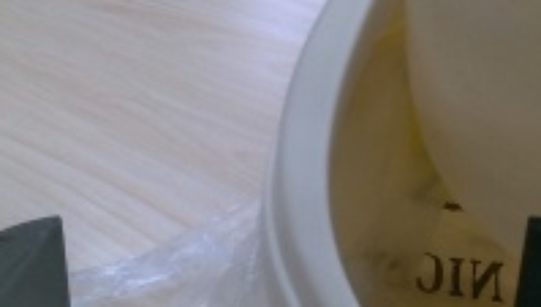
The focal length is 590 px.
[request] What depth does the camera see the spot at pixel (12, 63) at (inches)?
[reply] Approximately 14 inches
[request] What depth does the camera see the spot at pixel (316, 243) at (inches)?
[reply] Approximately 4 inches
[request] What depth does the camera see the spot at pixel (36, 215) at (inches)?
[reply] Approximately 11 inches
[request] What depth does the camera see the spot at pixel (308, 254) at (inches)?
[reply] Approximately 4 inches
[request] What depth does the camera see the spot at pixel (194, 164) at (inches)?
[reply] Approximately 12 inches
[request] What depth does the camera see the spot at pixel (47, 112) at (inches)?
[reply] Approximately 13 inches
